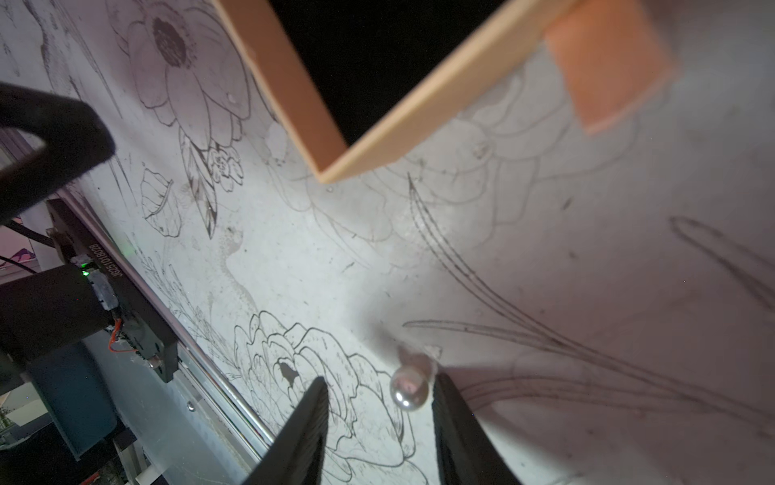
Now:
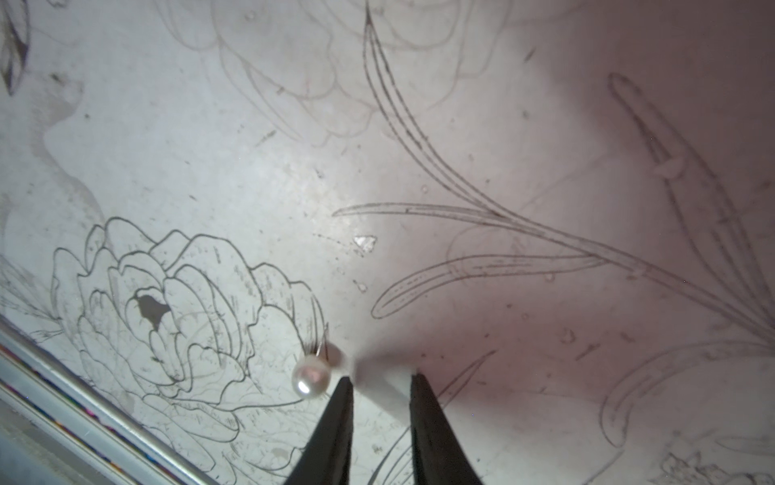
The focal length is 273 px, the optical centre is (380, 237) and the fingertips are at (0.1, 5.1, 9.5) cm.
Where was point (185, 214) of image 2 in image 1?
[302, 313]
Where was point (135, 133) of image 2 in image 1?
[270, 260]
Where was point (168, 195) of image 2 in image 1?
[291, 300]
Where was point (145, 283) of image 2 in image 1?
[282, 354]
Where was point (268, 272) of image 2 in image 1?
[360, 361]
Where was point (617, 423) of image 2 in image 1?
out of view
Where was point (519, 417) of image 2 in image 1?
out of view
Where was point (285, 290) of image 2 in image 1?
[373, 376]
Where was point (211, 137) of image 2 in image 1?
[313, 265]
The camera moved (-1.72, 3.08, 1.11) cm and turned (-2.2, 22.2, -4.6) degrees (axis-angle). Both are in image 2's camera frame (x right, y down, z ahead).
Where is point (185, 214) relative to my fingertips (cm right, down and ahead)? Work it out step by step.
In image 1: (302, 313)
Lens distortion: small, but non-square pixels can throw off triangulation
Estimated depth ≈ 9.3 cm
Right of the camera = (x - centre x) × depth / focal length = (185 - 380) × 9.3 / 273 = -6.6 cm
Down from the camera = (y - centre y) × depth / focal length = (214 - 237) × 9.3 / 273 = -0.8 cm
Offset = (right, down, depth) - fingertips = (-6.6, -0.8, 9.3) - (0.1, 5.1, 9.5) = (-6.7, -5.9, -0.2) cm
If I closed now, would that point be between the fingertips? no
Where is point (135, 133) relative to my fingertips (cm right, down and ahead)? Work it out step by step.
In image 1: (270, 260)
Lens distortion: small, but non-square pixels can throw off triangulation
Estimated depth ≈ 8.6 cm
Right of the camera ≈ -7.8 cm
Down from the camera ≈ -3.1 cm
Offset = (right, down, depth) - fingertips = (-7.8, -3.1, 8.6) - (0.1, 5.1, 9.5) = (-7.9, -8.2, -0.9) cm
If I closed now, would that point be between the fingertips? no
